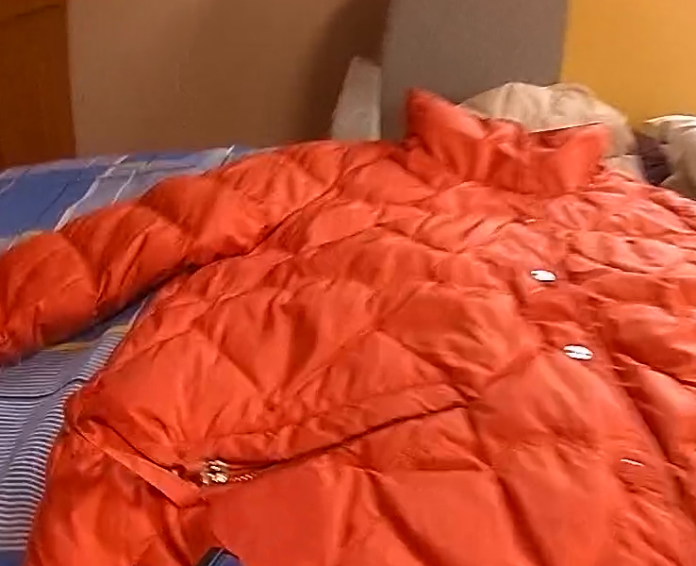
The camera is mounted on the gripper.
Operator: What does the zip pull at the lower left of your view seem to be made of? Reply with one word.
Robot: Metal
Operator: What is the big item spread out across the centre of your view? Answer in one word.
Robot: Jacket
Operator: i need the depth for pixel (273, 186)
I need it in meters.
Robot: 0.457
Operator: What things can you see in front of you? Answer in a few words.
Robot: puffy jacket, bed, pillows, wall
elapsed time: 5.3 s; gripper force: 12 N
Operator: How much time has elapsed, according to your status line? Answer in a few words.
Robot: 5.3 seconds
